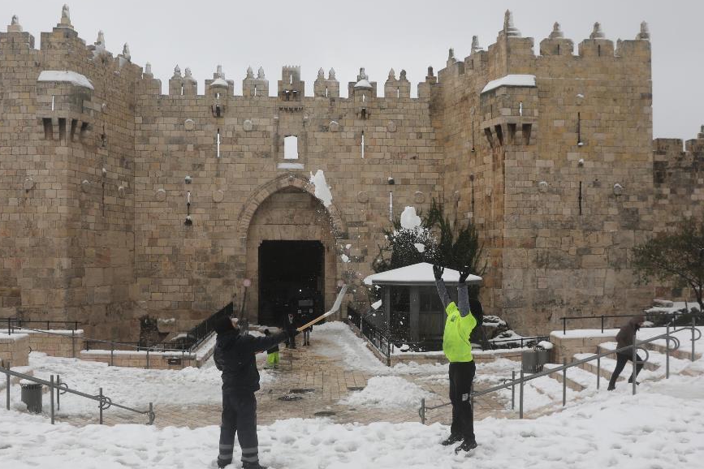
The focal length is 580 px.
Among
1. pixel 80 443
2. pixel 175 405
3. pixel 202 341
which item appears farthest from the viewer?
pixel 202 341

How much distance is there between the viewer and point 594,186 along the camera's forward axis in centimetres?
1734

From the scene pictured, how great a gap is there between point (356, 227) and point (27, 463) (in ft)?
50.7

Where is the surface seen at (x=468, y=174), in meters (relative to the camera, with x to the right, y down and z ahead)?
(3.67, -1.90, 18.84)

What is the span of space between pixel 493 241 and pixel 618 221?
11.9 ft

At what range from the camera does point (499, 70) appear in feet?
57.2

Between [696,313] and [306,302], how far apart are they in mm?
11779

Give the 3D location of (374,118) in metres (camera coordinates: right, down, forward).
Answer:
(0.75, -3.92, 20.14)

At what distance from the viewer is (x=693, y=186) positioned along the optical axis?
19.6m

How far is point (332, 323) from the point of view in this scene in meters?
20.0

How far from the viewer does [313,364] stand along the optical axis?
13343 mm

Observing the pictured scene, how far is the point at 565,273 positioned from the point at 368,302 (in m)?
6.40

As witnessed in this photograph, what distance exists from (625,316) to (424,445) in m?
13.2

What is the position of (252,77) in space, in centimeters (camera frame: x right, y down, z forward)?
(-339, -531, 1988)

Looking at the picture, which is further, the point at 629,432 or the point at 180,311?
the point at 180,311

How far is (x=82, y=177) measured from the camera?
16480mm

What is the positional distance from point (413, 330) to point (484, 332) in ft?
6.59

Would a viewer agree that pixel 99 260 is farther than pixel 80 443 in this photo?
Yes

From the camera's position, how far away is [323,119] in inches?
787

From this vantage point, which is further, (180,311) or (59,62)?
(180,311)

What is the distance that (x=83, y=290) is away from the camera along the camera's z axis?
16.2 m

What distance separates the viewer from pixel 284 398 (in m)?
10.1

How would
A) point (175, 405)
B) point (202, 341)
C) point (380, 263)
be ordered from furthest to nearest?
point (380, 263) > point (202, 341) > point (175, 405)
